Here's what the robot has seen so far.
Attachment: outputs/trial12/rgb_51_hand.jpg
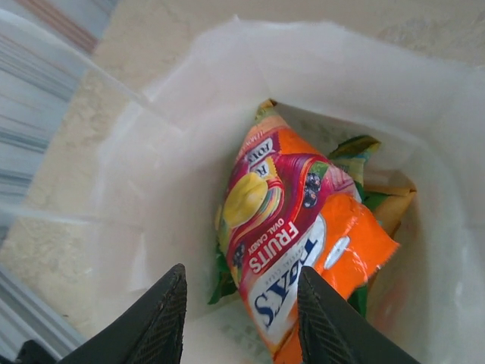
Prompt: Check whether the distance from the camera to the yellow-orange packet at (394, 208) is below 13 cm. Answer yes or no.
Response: No

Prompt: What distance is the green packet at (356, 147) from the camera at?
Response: That's 25.7 cm.

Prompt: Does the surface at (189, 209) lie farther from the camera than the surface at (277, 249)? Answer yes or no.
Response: Yes

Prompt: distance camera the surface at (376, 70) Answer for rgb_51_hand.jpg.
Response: 15.5 cm or so.

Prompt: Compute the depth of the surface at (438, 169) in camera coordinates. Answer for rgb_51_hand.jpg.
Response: Its depth is about 19.2 cm.

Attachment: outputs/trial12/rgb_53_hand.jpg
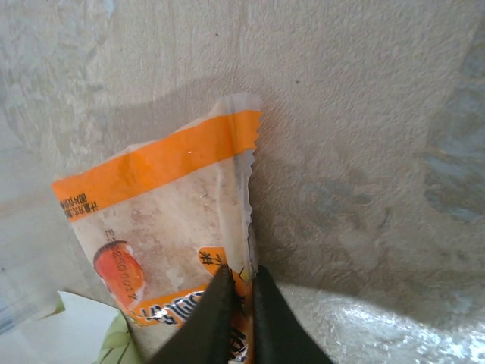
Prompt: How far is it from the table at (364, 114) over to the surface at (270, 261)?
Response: I get 5.5 cm.

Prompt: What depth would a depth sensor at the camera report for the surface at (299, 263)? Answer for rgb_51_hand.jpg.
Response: Its depth is about 18.0 cm.

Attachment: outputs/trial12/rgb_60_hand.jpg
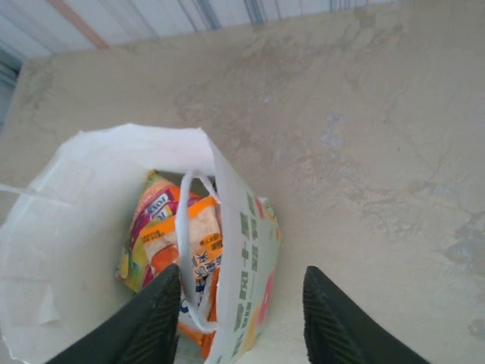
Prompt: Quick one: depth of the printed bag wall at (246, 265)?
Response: Somewhere near 22.5 cm.

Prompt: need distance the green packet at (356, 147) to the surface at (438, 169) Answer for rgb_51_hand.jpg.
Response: I get 7.4 cm.

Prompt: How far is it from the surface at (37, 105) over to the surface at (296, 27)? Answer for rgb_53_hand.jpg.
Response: 16.5 cm or so.

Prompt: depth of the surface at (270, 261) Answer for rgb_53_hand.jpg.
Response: Depth: 9.7 cm.

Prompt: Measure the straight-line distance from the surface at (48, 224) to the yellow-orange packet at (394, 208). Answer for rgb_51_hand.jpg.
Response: About 52.6 cm.

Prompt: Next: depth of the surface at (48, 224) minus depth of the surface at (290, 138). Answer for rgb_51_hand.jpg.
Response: Depth difference is 29.6 cm.

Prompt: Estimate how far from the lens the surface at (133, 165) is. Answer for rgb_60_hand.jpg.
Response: Somewhere near 32.1 cm.

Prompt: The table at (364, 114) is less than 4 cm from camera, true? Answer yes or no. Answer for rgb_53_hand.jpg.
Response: No

